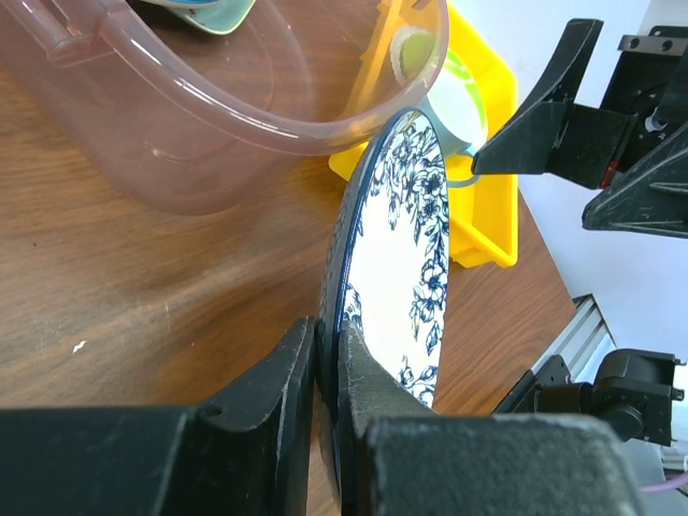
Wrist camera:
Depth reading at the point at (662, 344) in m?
0.665

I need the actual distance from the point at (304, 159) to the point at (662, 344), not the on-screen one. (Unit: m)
0.646

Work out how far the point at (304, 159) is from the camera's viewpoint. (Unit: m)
0.410

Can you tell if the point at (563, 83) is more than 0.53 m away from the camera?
Nope

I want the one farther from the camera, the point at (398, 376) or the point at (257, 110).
point at (398, 376)

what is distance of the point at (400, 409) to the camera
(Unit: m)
0.075

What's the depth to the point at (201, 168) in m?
0.336

